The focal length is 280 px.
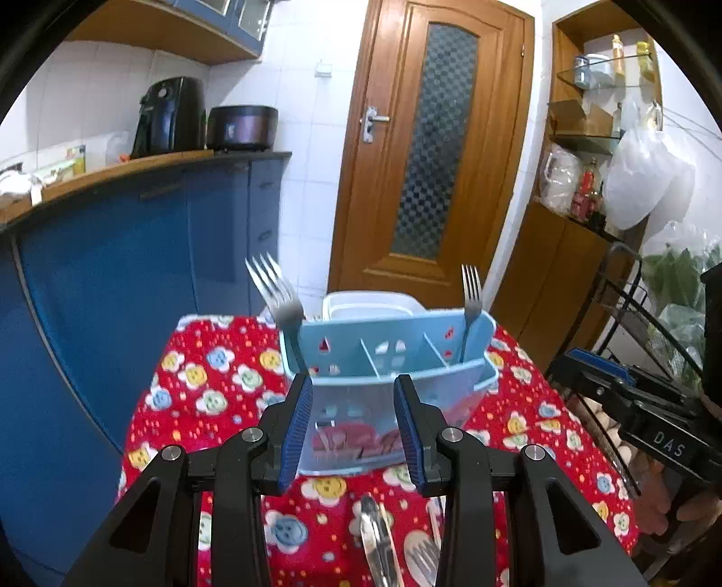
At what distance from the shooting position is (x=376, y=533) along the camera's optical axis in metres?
0.178

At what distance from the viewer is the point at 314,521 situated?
18.0 centimetres

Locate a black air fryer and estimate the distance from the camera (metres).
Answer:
(169,115), 0.543 metres

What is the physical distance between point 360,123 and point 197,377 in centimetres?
123.0

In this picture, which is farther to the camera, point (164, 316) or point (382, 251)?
point (382, 251)

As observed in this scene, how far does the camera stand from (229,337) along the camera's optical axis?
36.8 cm

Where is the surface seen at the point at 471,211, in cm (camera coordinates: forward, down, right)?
(125.4, -49.3, 58.2)

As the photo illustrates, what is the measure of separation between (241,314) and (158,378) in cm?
84.2

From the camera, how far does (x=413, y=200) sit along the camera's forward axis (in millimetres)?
1260

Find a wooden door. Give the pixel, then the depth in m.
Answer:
(433, 149), 1.118 m

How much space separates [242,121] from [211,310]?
29.07 inches

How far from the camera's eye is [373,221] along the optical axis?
1321 millimetres

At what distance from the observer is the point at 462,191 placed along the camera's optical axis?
3.973 ft

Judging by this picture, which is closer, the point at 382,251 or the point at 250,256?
the point at 250,256

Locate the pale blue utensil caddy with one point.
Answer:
(388, 361)

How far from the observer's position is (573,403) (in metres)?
0.395

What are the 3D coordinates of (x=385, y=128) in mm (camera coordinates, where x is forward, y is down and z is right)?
(1076, -823, 138)

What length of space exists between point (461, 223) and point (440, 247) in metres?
0.173

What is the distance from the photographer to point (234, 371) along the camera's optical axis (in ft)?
1.061

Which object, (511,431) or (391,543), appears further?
(511,431)
